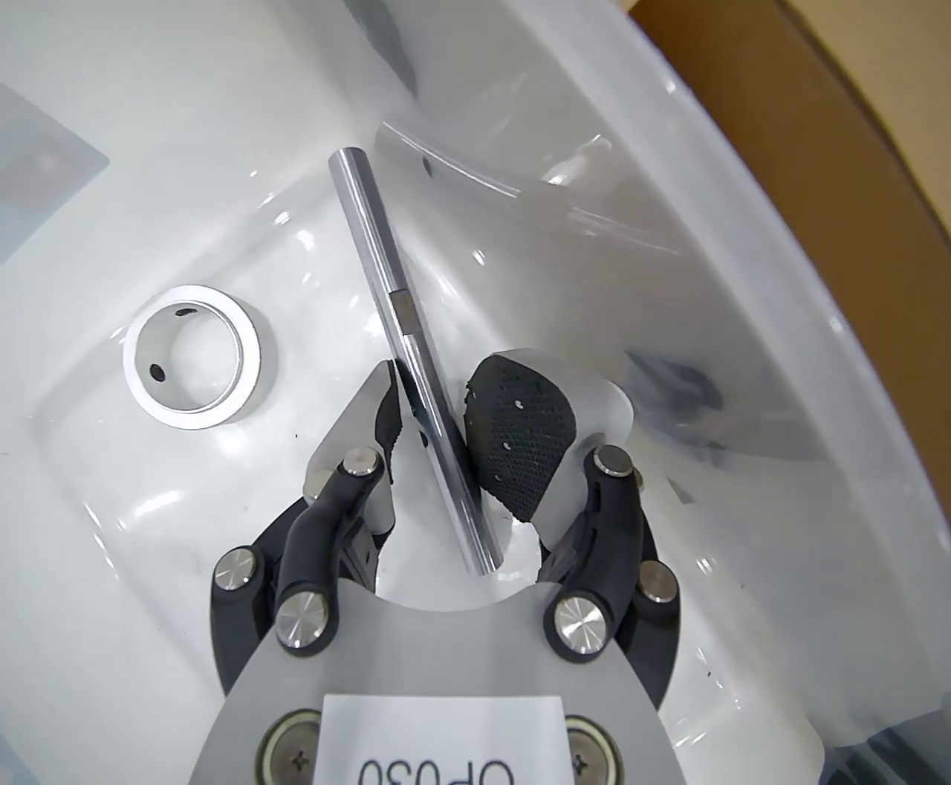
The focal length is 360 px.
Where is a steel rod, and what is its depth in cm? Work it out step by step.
Position in the image: (378, 245)
Edge pixels: (397, 367), (434, 354)
Apparent span = √((434 − 397)² + (367 − 354)²) = 39 px
Physical span ≈ 1.2 cm
Distance = focal length × physical span / apparent span = 360 × 1.2 / 39 = 11.1 cm
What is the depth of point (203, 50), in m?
0.12
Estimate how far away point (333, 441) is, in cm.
9.0
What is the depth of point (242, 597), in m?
0.07
